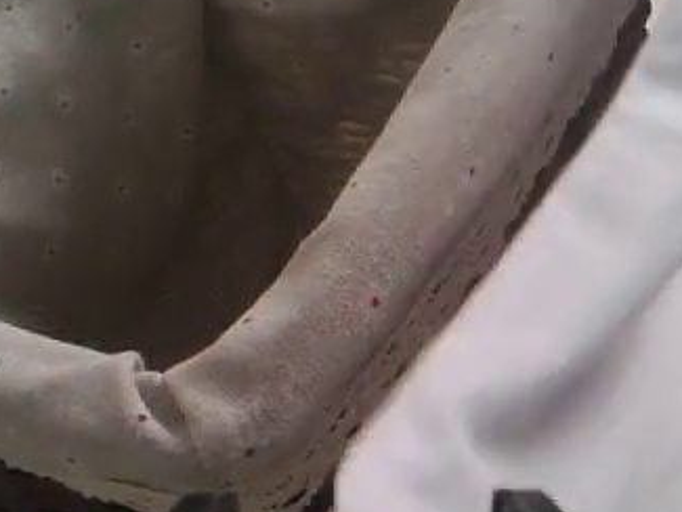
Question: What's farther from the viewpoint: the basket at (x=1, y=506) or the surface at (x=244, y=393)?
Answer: The basket at (x=1, y=506) is farther.

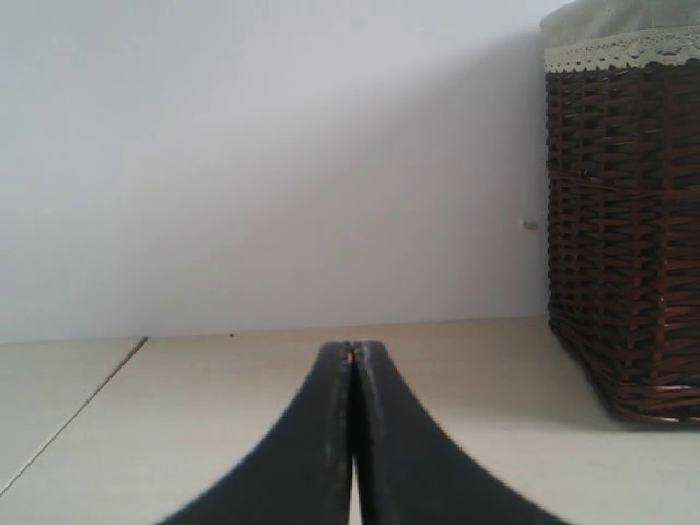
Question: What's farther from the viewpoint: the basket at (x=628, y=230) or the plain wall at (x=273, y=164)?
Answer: The plain wall is farther.

